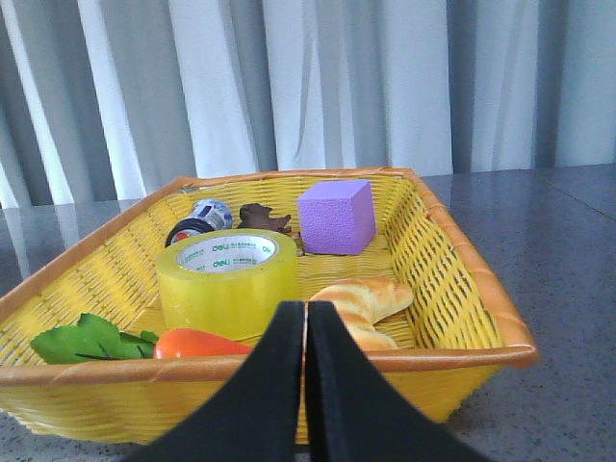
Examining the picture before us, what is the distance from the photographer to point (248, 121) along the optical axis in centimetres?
74.8

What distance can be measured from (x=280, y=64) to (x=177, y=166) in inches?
9.83

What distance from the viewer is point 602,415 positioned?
259 mm

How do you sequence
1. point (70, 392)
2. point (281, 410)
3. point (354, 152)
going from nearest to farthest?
1. point (281, 410)
2. point (70, 392)
3. point (354, 152)

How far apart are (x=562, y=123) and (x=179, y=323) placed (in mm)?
664

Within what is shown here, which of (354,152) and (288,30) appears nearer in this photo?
(288,30)

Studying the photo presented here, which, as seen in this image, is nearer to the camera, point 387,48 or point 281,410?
point 281,410

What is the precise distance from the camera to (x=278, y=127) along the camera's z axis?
750 millimetres

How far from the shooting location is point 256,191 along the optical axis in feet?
1.868

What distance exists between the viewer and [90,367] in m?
0.211

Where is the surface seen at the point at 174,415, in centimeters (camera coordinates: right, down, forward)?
(-6.2, 9.3, 22.8)

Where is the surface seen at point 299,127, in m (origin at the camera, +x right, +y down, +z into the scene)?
(-0.008, -0.144, 0.737)

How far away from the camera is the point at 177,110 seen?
774 mm

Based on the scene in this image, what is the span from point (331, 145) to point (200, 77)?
22.7 cm

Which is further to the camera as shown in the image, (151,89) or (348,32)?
(151,89)

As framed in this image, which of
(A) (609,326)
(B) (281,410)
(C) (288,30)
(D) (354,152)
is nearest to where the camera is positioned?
(B) (281,410)

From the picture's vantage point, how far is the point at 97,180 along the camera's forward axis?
816mm

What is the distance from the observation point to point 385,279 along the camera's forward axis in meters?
0.353

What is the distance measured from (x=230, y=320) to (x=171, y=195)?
0.246 metres

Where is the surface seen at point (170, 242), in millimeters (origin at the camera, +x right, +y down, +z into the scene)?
(-127, 21, 450)

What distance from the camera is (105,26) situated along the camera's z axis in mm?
696

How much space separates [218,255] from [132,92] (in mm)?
441

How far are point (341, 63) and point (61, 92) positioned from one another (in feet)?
1.480
